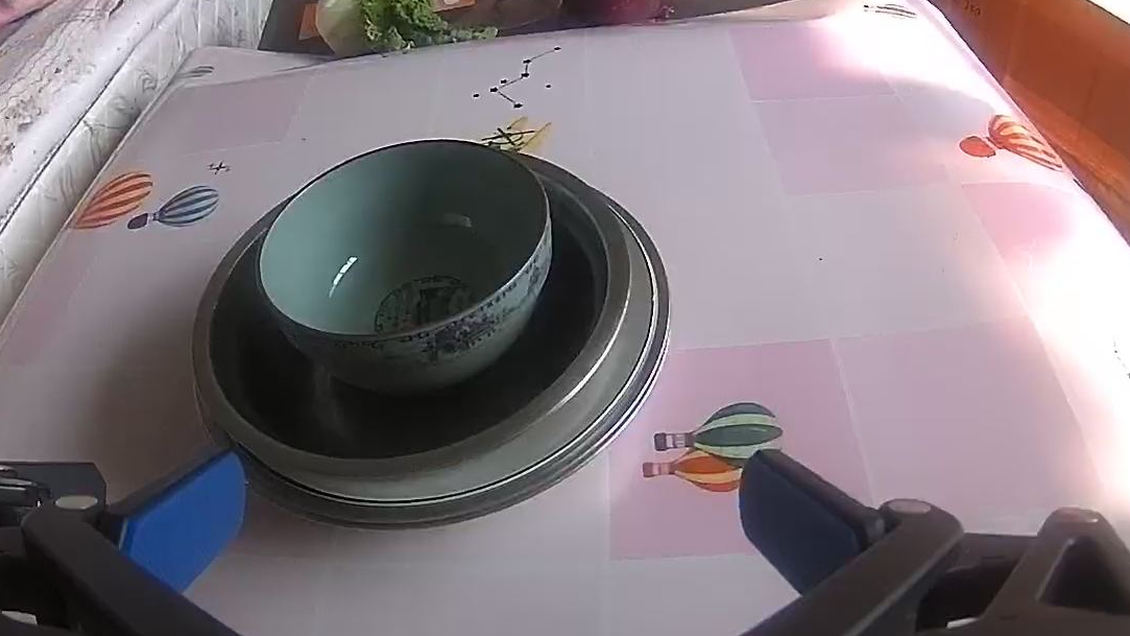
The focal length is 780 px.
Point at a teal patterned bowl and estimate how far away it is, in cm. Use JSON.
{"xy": [411, 264], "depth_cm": 34.4}
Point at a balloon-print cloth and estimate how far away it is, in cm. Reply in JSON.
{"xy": [896, 285], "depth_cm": 32.8}
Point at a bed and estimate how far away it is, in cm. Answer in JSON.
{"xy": [9, 55], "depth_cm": 66.0}
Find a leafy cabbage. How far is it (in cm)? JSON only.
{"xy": [390, 3], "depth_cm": 64.2}
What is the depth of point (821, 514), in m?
0.097
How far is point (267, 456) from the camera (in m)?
0.257
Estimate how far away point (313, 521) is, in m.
0.288
